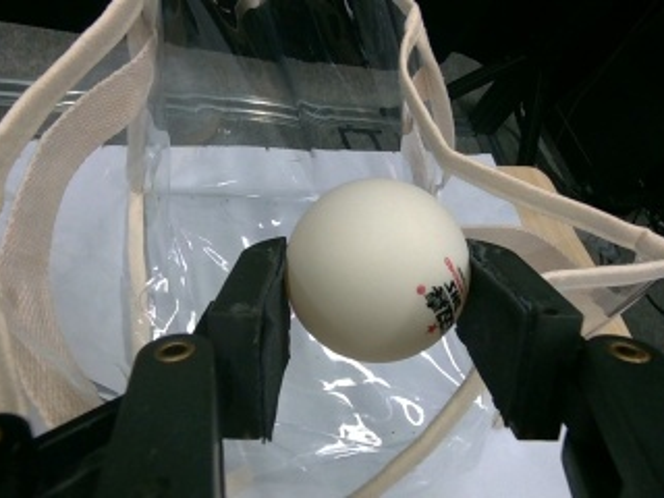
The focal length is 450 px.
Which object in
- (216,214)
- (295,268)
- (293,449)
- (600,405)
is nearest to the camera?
(600,405)

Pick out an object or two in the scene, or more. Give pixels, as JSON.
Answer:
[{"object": "clear plastic tote bag", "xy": [210, 208]}]

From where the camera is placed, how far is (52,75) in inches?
5.25

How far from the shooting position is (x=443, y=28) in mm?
1309

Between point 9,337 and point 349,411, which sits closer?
point 9,337

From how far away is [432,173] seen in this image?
23.6 centimetres

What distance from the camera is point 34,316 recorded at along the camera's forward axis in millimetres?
153

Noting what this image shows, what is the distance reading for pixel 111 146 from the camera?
34.2 cm

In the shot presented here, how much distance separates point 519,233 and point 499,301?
162 mm

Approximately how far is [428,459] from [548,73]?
129.7cm

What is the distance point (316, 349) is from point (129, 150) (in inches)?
7.15

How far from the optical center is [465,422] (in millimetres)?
323

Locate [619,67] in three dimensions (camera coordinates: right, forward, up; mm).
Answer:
(770, 1190, 486)

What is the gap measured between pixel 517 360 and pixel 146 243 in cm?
29.0

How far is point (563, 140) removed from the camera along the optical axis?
142.7 centimetres

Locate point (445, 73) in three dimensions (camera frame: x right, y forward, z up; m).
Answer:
(0.384, 1.520, 0.595)

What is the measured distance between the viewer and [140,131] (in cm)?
26.5

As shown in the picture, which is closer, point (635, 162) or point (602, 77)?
point (602, 77)
